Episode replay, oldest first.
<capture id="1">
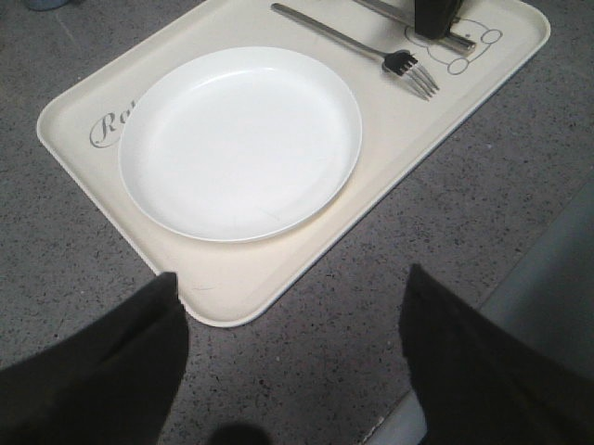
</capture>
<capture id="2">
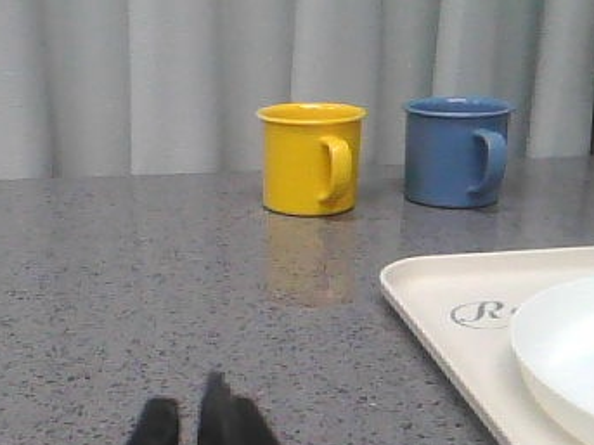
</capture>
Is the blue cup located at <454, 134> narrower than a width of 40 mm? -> No
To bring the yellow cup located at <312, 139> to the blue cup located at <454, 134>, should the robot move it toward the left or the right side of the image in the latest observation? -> right
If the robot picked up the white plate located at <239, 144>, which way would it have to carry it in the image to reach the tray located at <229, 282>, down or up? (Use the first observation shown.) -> down
